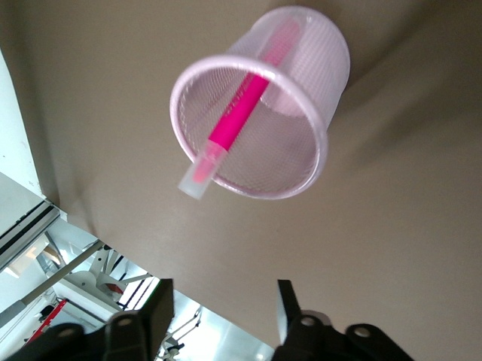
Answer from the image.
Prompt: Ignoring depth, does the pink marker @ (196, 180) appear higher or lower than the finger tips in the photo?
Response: In the photo, the pink marker @ (196, 180) appears higher than the finger tips.

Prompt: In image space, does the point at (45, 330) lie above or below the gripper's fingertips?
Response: In the photo, the point at (45, 330) is below the gripper's fingertips.

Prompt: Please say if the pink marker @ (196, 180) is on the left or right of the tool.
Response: Left, judging by the image.

